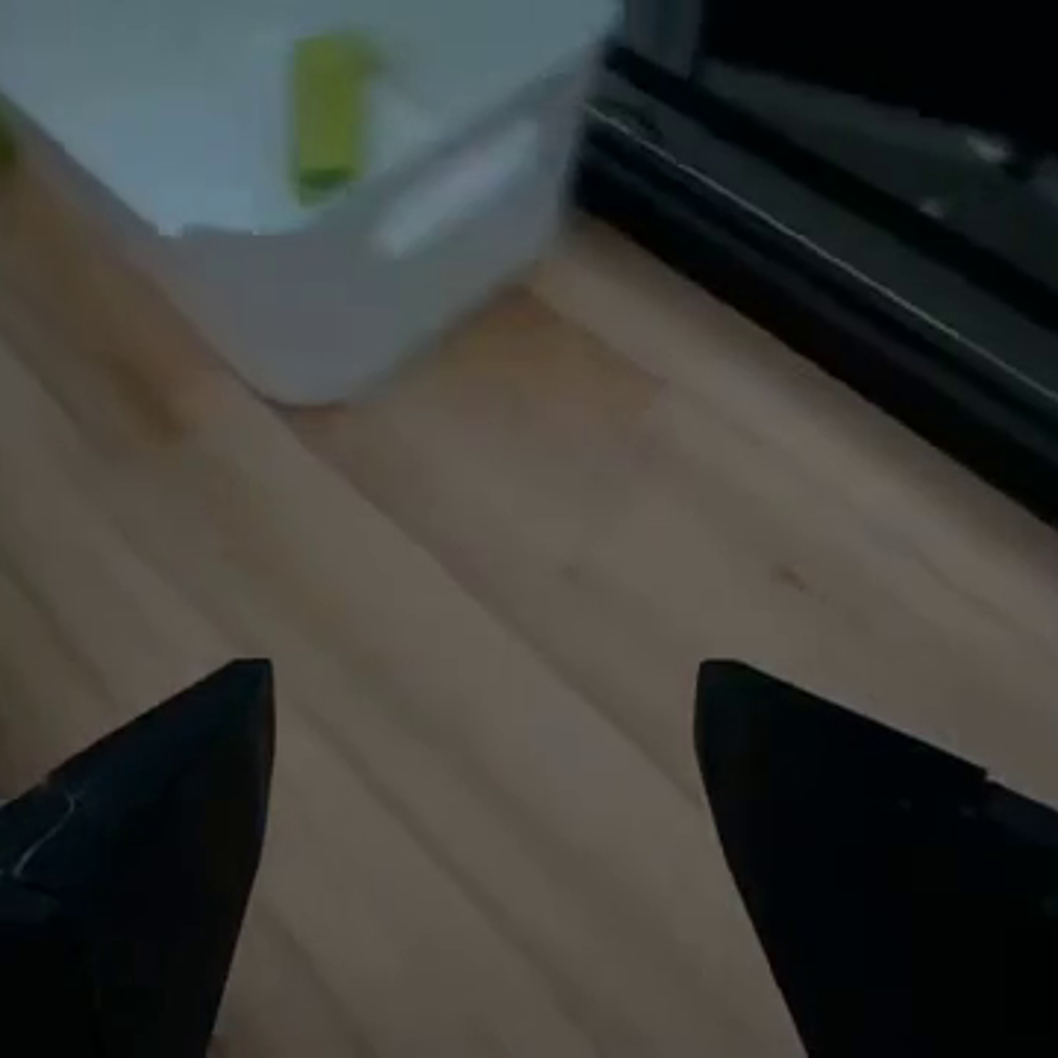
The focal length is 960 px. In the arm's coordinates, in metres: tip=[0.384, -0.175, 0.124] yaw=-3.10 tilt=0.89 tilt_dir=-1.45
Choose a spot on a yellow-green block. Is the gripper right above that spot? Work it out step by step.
Yellow-green block: pixel (330, 60)
Where the gripper would land: (503, 896)
Offset right in the image ≈ -0.047 m
Offset up in the image ≈ 0.282 m
Image right, in the arm's axes = (cos(yaw), sin(yaw)) = (cos(-3.10), sin(-3.10)) = (-0.999, -0.042)
Image up, in the arm's axes = (-sin(yaw), cos(yaw)) = (0.042, -0.999)
Move = offset right * image right + offset up * image up = -0.047 * (-0.999, -0.042) + 0.282 * (0.042, -0.999) = (0.059, -0.280) m
New position = tip + move = (0.384, -0.175) + (0.059, -0.280) = (0.443, -0.455) m
Length of the move = sqrt(0.059^2 + (-0.280)^2) = 0.286 m
Lined up (within 0.02 m)? 0.286 >= 0.02, so no
